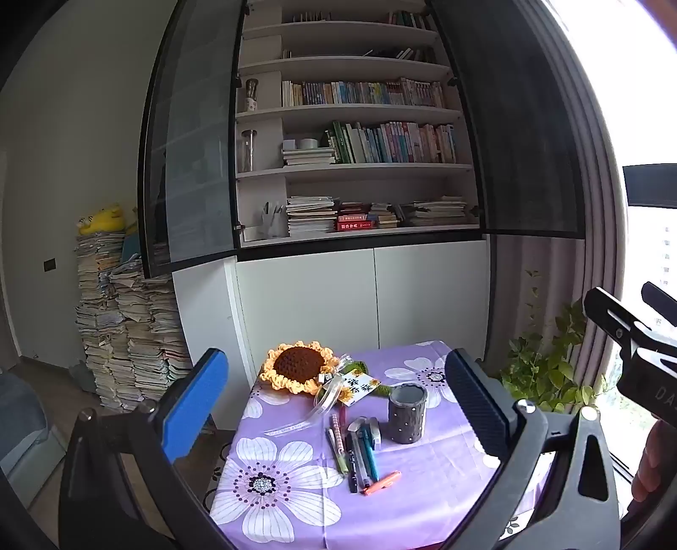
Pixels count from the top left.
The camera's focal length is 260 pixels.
At which pixel can you see a crocheted sunflower, and how far away, in cm?
(298, 366), 60.4cm
I'm checking: the surface at (456, 372) further than 4cm from the camera? Answer yes or no.
yes
I want to know how far the surface at (291, 298) is from the camera. Use cm.
about 95.0cm
How far away does the potted plant sit from the point where this was shot, in cm?
about 60.9cm
Which is further off, the surface at (395, 312) or the dark grey studded pen cup?
the surface at (395, 312)
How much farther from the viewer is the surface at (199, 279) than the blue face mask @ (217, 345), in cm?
not visible
